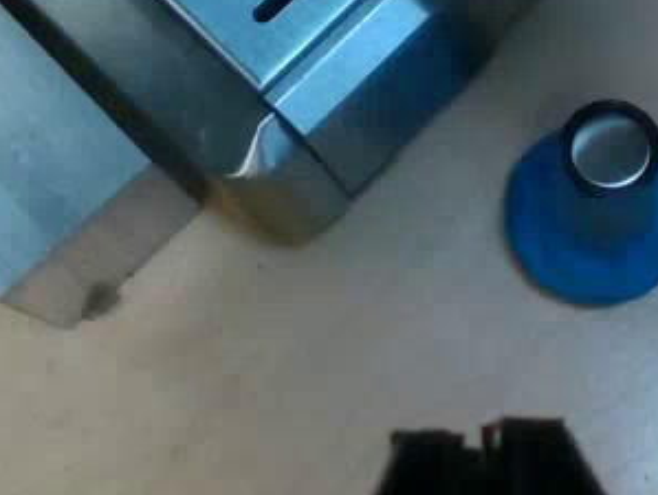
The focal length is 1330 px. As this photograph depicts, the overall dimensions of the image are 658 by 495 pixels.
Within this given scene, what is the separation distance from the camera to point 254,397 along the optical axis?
37.1 cm

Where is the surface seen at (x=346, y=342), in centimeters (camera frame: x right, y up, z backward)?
(0.5, -2.6, -37.0)

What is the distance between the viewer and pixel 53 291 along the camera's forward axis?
0.35 meters

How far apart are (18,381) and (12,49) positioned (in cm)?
9.5

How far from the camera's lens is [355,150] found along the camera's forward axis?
34.7 centimetres

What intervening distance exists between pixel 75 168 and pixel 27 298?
0.04 meters

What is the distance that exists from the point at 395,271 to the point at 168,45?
0.292ft

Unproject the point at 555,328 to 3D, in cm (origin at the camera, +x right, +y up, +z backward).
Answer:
(6.2, -2.2, -36.1)

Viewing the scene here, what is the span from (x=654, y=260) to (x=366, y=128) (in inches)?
3.31

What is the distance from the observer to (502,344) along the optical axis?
36.3cm

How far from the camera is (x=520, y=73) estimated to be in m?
0.38

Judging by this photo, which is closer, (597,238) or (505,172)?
(597,238)

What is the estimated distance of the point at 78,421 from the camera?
14.84 inches

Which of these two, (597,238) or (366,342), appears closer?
(597,238)

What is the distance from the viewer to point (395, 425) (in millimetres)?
363

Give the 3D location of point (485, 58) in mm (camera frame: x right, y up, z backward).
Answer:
(43, 53, -367)

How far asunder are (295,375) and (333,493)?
34mm

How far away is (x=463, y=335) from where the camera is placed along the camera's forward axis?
0.36 metres

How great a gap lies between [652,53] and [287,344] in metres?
0.13

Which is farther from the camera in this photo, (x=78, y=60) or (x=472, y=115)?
(x=472, y=115)

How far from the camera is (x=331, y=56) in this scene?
32.8cm
